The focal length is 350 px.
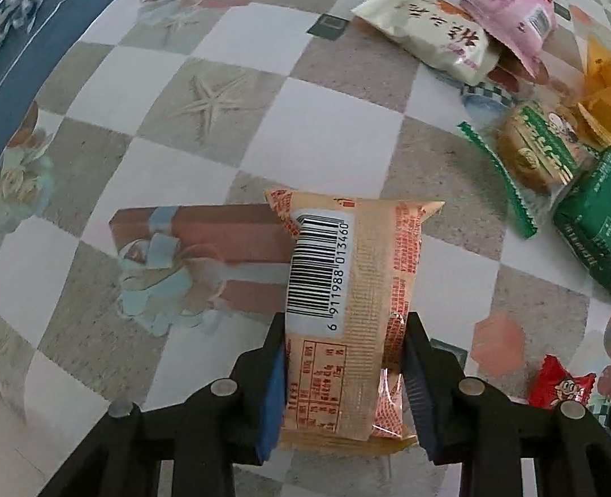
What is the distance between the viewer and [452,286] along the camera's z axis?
0.14 meters

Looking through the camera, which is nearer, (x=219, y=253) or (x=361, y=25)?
(x=219, y=253)

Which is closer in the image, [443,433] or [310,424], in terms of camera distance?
[443,433]

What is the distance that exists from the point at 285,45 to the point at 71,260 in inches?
6.60

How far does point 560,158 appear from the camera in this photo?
0.460 feet

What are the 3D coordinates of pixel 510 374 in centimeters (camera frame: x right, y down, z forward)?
(9.3, 6.0, 13.3)

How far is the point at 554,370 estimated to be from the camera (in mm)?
122

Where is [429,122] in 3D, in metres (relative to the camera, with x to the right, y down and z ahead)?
(0.064, -0.066, 0.166)

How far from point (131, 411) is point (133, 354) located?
3.01 inches

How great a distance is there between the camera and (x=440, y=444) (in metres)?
0.06

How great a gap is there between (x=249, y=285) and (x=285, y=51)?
13.4 cm

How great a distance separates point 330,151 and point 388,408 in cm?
11.5

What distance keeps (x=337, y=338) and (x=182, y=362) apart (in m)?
0.07

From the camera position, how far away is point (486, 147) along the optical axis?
14.8 cm

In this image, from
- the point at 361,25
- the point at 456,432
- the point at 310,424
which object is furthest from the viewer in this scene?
the point at 361,25

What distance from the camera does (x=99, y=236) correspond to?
151 mm

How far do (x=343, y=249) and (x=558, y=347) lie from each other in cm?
12.9

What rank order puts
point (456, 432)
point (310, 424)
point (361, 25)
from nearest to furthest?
point (456, 432) → point (310, 424) → point (361, 25)

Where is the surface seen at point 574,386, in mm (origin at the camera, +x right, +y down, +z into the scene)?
(121, 67, 115)

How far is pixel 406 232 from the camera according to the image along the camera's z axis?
107 millimetres

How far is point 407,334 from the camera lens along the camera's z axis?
10.0 cm

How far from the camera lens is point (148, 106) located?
16.9 cm

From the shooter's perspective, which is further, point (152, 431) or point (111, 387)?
point (111, 387)
